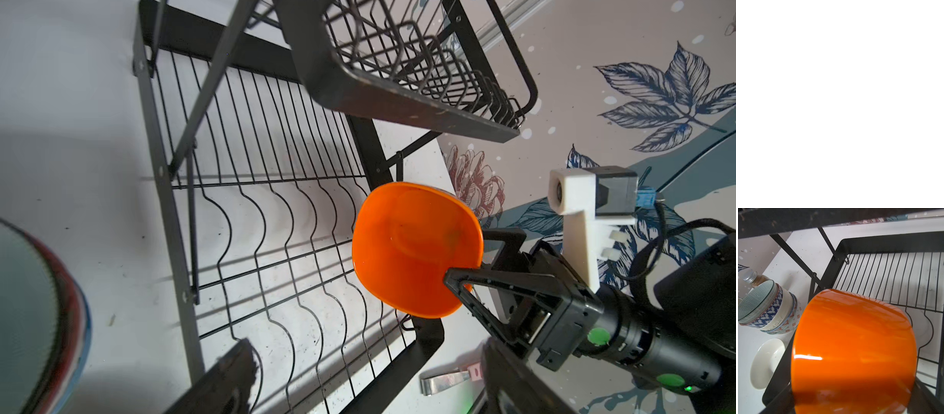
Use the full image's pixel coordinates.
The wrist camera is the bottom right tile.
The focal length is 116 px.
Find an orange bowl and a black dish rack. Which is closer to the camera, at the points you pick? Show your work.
Orange bowl: pixel (852, 350), depth ≈ 6.8 cm
Black dish rack: pixel (897, 242), depth ≈ 28.8 cm
Comparison: 6.8 < 28.8
Closer to the camera: orange bowl
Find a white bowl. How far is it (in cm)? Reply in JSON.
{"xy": [766, 363], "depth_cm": 33.7}
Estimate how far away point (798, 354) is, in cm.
6.6
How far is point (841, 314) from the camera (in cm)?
8.0
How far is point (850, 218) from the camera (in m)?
0.065
